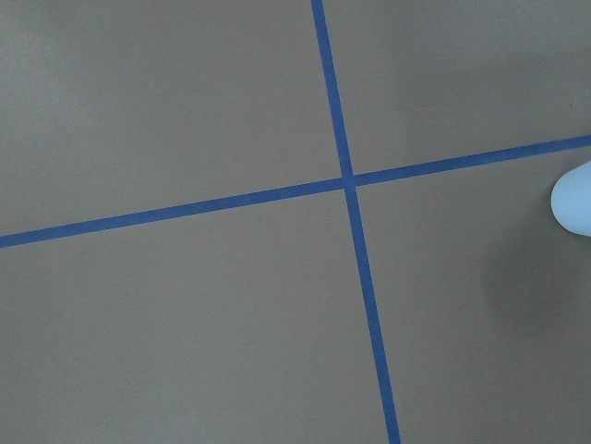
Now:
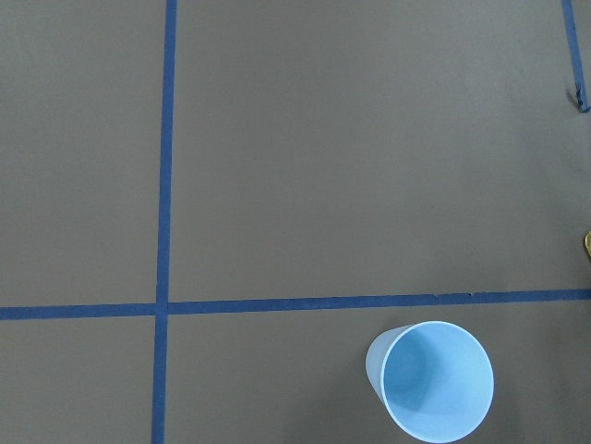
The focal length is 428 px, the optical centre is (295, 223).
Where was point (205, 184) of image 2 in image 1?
[367, 57]
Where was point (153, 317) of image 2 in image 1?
[343, 190]
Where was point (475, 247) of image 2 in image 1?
out of view
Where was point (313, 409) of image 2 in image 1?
[504, 254]
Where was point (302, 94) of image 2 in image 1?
out of view
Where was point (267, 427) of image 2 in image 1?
[464, 275]
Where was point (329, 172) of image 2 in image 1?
[488, 24]
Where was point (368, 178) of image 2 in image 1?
[530, 24]
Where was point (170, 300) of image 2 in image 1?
[354, 173]
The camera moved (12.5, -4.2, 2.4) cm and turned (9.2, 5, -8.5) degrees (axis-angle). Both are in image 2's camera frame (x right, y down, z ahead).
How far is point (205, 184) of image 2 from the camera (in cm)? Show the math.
In image 1: (367, 57)
Lens distortion: small
With the camera's turn undone = (367, 57) rotated by (-9.2, -5, 8.5) degrees = (344, 142)
Parallax in x = 344 - 205 = 139 px
Pixels from centre = 344 - 295 = 49 px
Depth = (focal length * move right - pixels from centre * move ahead) / parallax = (428 * 12.5 - 49 * 2.4) / 139 = (5350 - 117.6) / 139 = 5232.4 / 139 = 37.6 cm
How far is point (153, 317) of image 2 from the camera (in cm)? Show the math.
In image 1: (343, 190)
Lens distortion: small
With the camera's turn undone = (343, 190) rotated by (-9.2, -5, 8.5) degrees = (305, 263)
Parallax in x = 305 - 153 = 152 px
Pixels from centre = 305 - 295 = 10 px
Depth = (focal length * move right - pixels from centre * move ahead) / parallax = (428 * 12.5 - 10 * 2.4) / 152 = (5350 - 24) / 152 = 5326 / 152 = 35.0 cm
